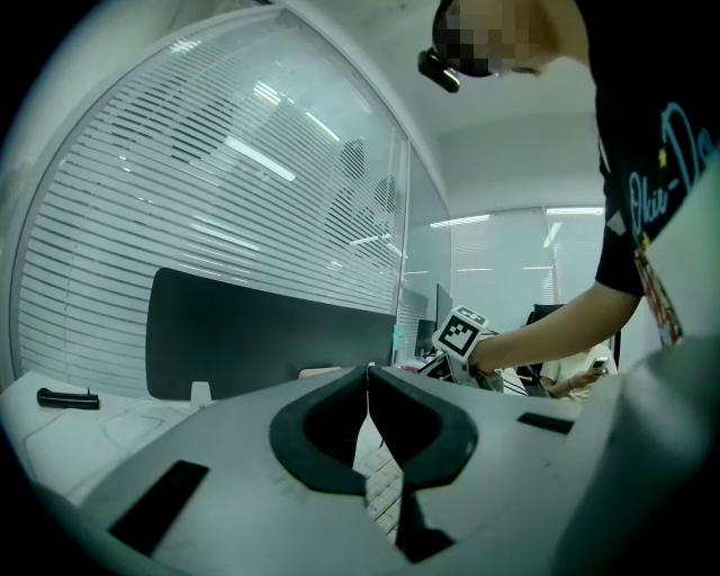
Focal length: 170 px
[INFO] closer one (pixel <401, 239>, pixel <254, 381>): pixel <254, 381>
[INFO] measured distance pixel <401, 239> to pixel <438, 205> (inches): 38.4
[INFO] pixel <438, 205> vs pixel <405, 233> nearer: pixel <405, 233>
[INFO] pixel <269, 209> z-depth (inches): 15.4
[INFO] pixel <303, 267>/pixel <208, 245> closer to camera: pixel <208, 245>
